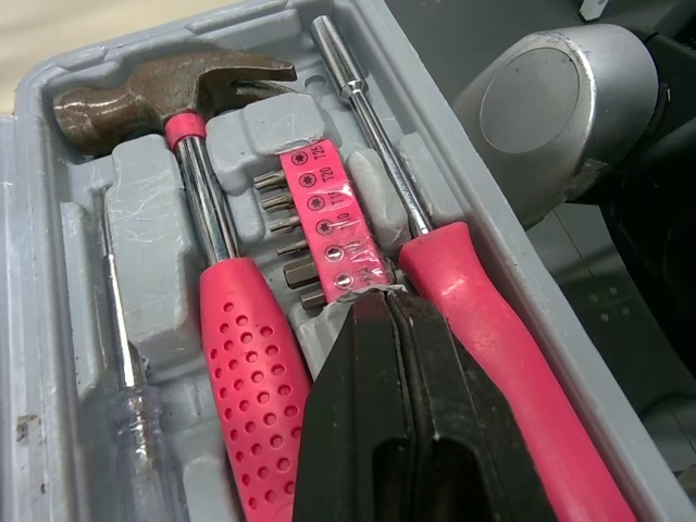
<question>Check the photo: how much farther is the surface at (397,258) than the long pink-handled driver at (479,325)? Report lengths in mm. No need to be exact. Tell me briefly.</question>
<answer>Estimated 22 mm.</answer>
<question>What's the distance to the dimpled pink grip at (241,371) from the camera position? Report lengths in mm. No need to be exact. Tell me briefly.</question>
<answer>Estimated at 88 mm.</answer>
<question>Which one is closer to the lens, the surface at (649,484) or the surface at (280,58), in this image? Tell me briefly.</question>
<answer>The surface at (649,484), I think.</answer>
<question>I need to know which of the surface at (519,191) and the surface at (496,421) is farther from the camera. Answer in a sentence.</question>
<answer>The surface at (519,191) lies farther out.</answer>
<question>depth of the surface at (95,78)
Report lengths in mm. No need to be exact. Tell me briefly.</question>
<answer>Estimated at 126 mm.</answer>
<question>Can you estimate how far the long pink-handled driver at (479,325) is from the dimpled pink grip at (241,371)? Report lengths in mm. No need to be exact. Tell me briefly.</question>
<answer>Roughly 49 mm.</answer>
